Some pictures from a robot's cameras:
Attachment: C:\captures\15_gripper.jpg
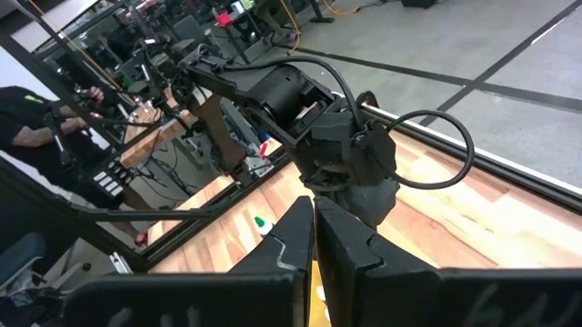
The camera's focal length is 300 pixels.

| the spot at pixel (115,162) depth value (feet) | 6 |
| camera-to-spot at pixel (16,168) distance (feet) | 2 |
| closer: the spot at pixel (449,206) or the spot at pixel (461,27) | spot at pixel (449,206) |
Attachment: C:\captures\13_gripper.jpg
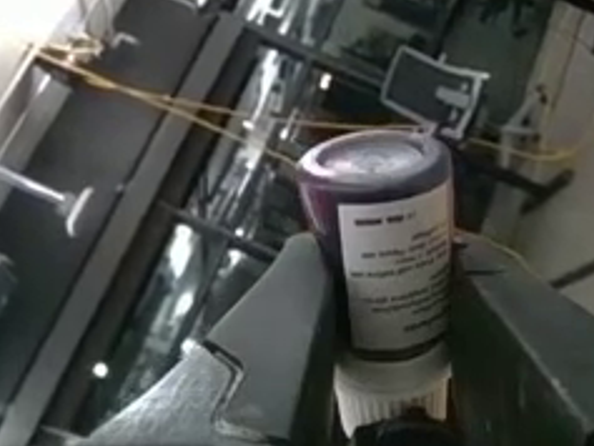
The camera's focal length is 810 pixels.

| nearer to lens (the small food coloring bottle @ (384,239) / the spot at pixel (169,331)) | small food coloring bottle @ (384,239) |
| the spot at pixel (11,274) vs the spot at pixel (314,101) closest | spot at pixel (11,274) |
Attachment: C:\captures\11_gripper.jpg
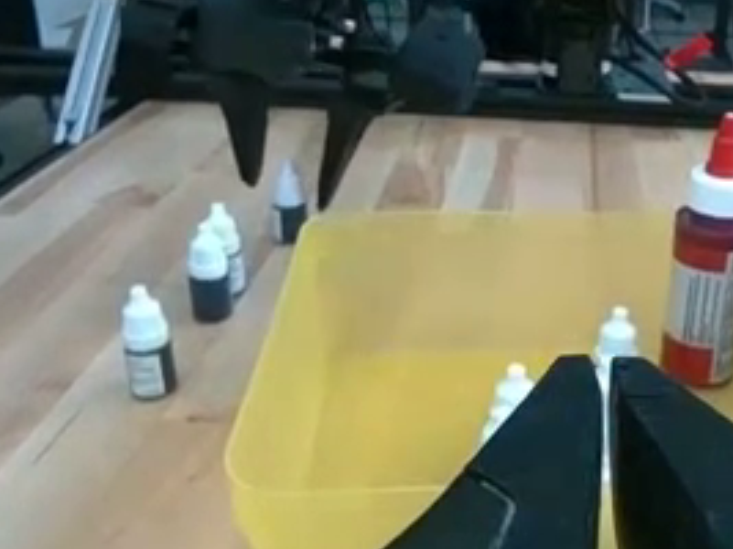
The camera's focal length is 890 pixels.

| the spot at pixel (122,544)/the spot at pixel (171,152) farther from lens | spot at pixel (171,152) |
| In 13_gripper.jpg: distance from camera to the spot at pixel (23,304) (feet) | 14 |
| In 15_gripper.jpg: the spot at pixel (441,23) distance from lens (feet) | 9 |
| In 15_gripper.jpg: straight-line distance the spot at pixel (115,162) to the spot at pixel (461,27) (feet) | 10 |
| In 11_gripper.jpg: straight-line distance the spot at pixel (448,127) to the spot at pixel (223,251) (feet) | 1 |
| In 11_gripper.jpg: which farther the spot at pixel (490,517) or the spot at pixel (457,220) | spot at pixel (457,220) |
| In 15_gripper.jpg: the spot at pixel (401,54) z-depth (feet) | 9 |
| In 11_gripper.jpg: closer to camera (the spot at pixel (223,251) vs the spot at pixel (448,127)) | spot at pixel (223,251) |
